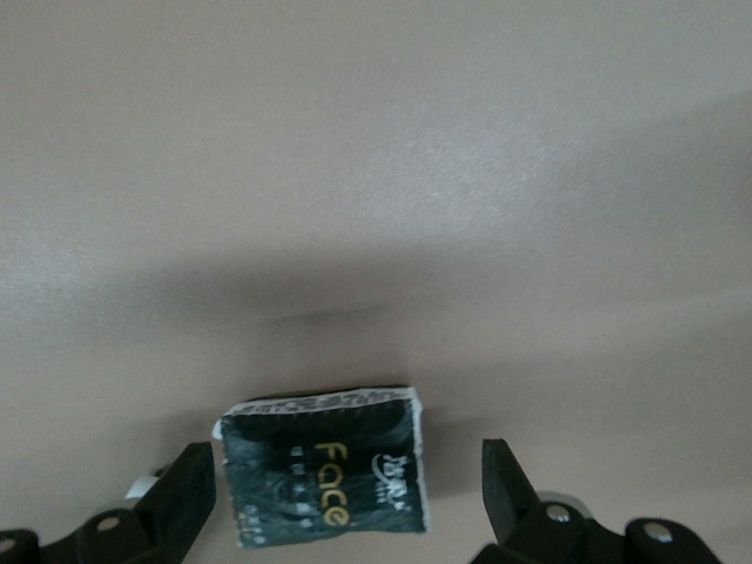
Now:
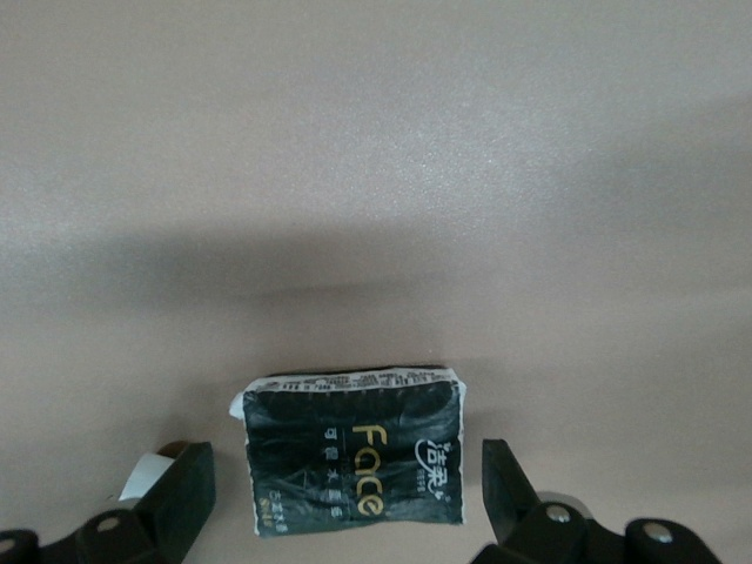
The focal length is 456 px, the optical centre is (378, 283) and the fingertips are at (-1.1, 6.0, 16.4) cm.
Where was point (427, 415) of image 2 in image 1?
[383, 431]
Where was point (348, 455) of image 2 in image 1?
[313, 470]
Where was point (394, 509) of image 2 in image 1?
[358, 519]
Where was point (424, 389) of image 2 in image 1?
[380, 407]
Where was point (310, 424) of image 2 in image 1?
[279, 443]
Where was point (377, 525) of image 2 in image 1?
[346, 535]
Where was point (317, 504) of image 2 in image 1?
[288, 517]
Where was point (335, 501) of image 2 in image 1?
[304, 513]
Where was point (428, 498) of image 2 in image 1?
[389, 509]
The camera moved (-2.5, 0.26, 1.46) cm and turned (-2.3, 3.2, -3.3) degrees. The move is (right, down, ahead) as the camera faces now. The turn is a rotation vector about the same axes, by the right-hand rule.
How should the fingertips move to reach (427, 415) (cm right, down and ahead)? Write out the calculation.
Match in image 1: (383, 431)
Lens distortion: small
Without the rotation = (383, 431) rotated by (2.3, -3.2, 3.3) degrees = (350, 411)
Parallax in x = 350 − 427 = -77 px
Pixels from centre = 350 − 378 = -28 px
Depth = (focal length × move right − pixels from centre × move ahead) ÷ parallax = (456 × (-2.5) − (-28) × 1.46) ÷ (-77) = (-1140 − (-40.88)) ÷ (-77) = -1099.12 ÷ (-77) = 14.3 cm
Right of the camera = (x − centre x) × depth ÷ focal length = (427 − 378) × 14.3 ÷ 456 = 1.5 cm
Down from the camera = (y − centre y) × depth ÷ focal length = (415 − 283) × 14.3 ÷ 456 = 4.1 cm
From the fingertips = (right, down, depth) − fingertips = (1.5, 4.1, 14.3) − (-1.1, 6.0, 16.4) = (2.6, -1.9, -2.1) cm
Would closing now pinch that exact spot? no
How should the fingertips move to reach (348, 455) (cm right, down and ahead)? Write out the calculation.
Match in image 1: (313, 470)
Lens distortion: small
Without the rotation = (313, 470) rotated by (2.3, -3.2, 3.3) degrees = (278, 446)
Parallax in x = 278 − 348 = -70 px
Pixels from centre = 278 − 378 = -100 px
Depth = (focal length × move right − pixels from centre × move ahead) ÷ parallax = (456 × (-2.5) − (-100) × 1.46) ÷ (-70) = (-1140 − (-146)) ÷ (-70) = -994 ÷ (-70) = 14.2 cm
Right of the camera = (x − centre x) × depth ÷ focal length = (348 − 378) × 14.2 ÷ 456 = -0.9 cm
Down from the camera = (y − centre y) × depth ÷ focal length = (455 − 283) × 14.2 ÷ 456 = 5.4 cm
From the fingertips = (right, down, depth) − fingertips = (-0.9, 5.4, 14.2) − (-1.1, 6.0, 16.4) = (0.2, -0.6, -2.2) cm
Would closing now pinch that exact spot? yes
